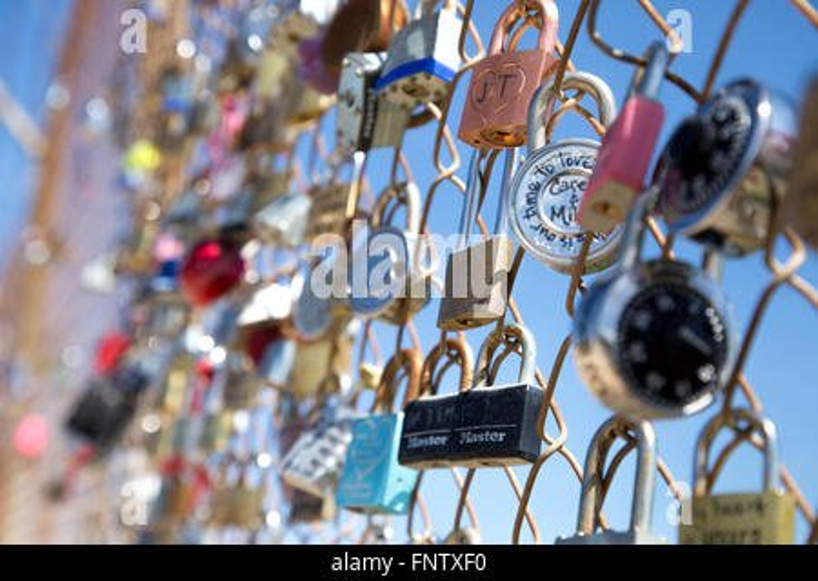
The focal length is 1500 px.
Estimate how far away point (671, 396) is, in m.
0.452
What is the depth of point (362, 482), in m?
0.672
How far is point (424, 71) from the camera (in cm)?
70.9
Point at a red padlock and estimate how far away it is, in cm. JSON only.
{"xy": [626, 149], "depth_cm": 48.8}
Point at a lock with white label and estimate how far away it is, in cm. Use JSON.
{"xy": [560, 186], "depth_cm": 56.2}
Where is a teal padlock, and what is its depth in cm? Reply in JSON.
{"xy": [380, 449], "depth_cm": 66.7}
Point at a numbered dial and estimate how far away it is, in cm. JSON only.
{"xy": [708, 155], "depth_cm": 45.9}
